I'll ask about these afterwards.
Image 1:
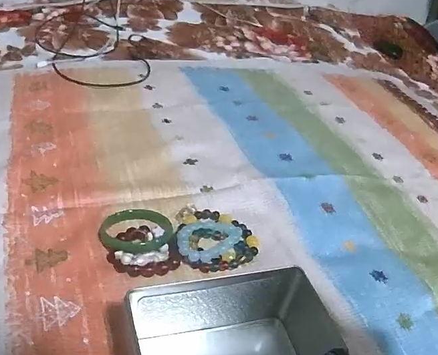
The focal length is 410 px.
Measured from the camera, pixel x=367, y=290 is 39.5 centimeters away.
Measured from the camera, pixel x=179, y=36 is 93.6 centimeters away.
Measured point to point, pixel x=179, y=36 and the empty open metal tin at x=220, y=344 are 78.3 centimeters apart.
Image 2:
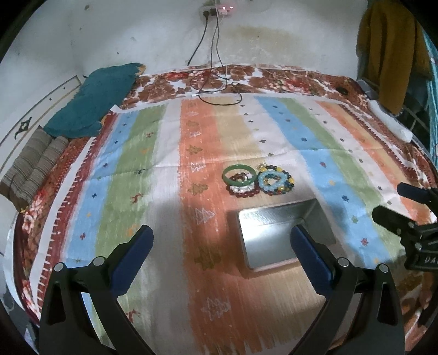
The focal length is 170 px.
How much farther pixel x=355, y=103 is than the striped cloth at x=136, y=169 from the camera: 36.4 centimeters.
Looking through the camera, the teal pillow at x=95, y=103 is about 54.2 centimeters away.
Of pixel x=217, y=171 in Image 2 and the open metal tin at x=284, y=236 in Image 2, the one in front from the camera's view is the open metal tin at x=284, y=236 in Image 2.
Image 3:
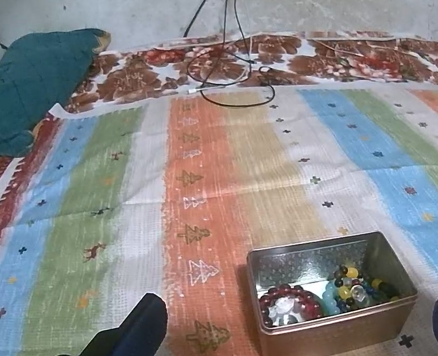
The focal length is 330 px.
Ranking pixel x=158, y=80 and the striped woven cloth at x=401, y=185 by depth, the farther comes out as pixel x=158, y=80.
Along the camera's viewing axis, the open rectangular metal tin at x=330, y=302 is 31.3 centimeters out.
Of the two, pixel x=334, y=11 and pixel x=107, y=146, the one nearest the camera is pixel x=107, y=146.
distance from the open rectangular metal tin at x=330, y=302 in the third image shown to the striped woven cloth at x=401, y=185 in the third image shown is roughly 25.4 centimeters
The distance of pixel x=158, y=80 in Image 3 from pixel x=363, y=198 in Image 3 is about 68.3 centimeters.
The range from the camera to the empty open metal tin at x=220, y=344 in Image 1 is 31.5 centimeters.
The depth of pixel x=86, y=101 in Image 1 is 63.1 centimeters.
